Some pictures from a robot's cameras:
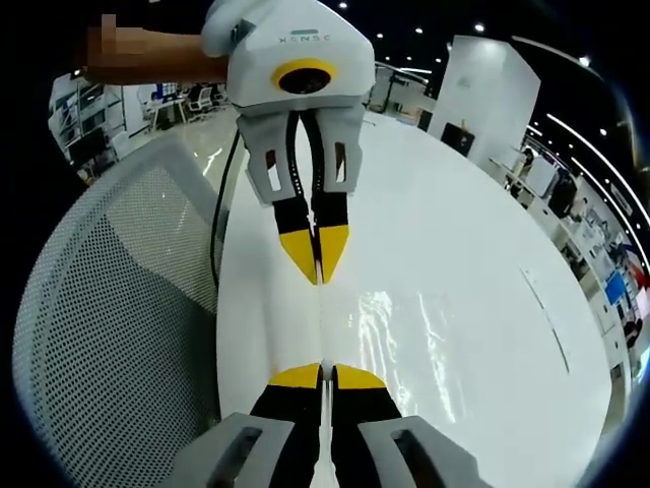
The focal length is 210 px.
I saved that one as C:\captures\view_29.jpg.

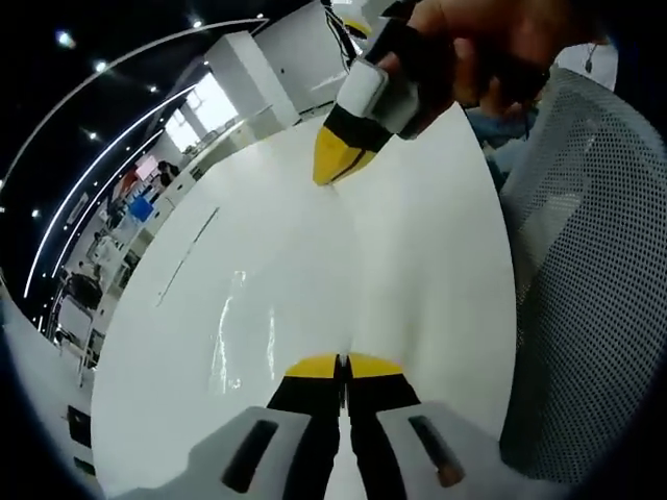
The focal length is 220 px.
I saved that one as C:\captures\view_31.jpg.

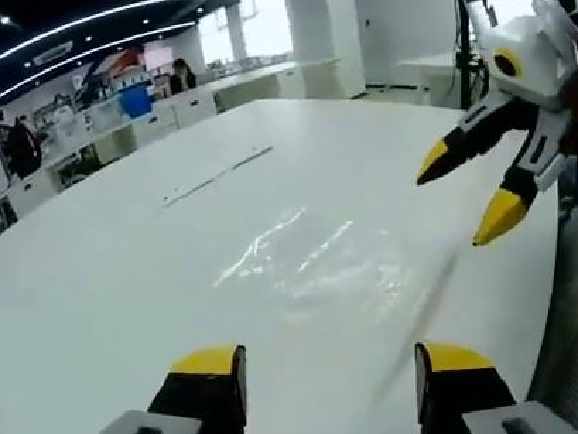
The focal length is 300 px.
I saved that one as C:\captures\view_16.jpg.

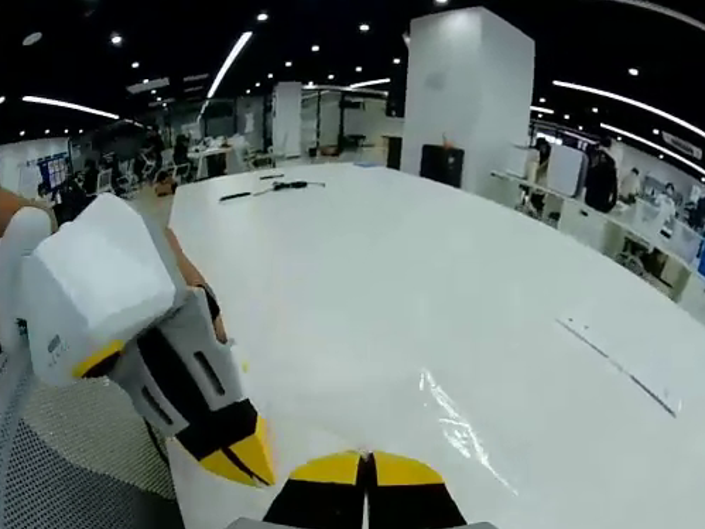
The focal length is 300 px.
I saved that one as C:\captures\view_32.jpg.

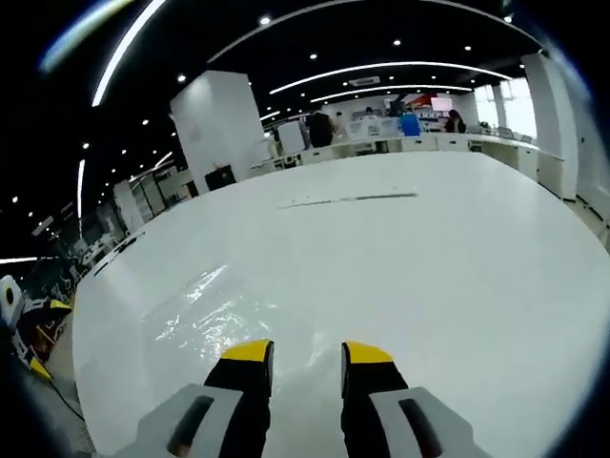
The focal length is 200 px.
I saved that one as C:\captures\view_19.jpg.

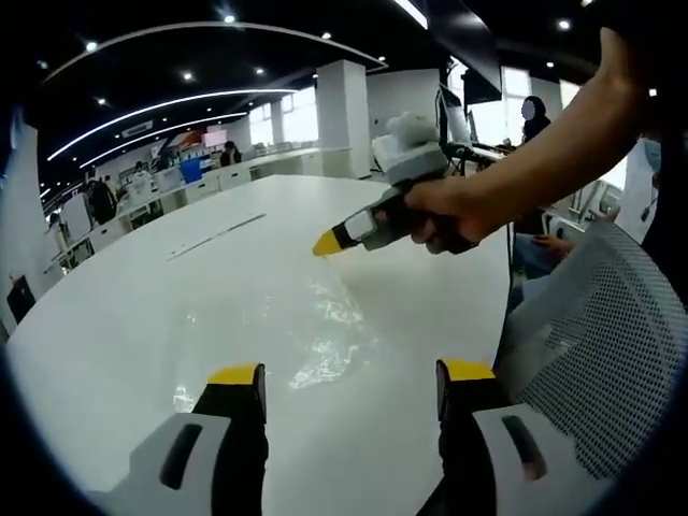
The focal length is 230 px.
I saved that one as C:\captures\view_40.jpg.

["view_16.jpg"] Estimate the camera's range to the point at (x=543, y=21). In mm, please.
116
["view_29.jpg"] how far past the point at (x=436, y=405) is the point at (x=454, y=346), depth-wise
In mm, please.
49
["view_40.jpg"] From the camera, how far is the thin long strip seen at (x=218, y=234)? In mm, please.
493
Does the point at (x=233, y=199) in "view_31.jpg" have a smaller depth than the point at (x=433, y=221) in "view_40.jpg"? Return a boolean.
false
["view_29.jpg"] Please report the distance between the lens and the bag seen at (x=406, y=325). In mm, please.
224
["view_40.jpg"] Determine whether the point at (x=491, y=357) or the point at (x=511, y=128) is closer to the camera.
point at (x=491, y=357)
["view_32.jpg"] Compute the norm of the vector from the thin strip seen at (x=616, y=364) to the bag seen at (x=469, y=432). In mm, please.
312
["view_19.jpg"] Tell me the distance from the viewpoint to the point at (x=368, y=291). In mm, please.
183
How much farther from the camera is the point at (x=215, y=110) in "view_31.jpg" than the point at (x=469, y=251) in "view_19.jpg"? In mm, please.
3436
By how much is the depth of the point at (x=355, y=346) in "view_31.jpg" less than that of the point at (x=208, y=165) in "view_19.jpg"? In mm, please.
2286
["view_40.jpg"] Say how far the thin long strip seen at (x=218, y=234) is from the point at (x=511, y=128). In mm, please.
4440
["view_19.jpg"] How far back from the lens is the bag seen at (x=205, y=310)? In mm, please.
216
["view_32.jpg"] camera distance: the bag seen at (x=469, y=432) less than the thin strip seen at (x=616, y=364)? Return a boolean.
true
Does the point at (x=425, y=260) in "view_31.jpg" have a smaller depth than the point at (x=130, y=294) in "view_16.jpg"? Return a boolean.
true
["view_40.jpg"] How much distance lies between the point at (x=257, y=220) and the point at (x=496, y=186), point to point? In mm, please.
537
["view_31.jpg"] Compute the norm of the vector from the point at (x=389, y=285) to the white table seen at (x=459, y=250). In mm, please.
74
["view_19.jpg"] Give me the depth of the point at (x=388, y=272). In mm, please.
197
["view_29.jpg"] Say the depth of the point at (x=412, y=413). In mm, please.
157
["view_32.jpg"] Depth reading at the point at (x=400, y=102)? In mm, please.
3074
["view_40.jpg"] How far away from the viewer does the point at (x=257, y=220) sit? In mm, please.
554
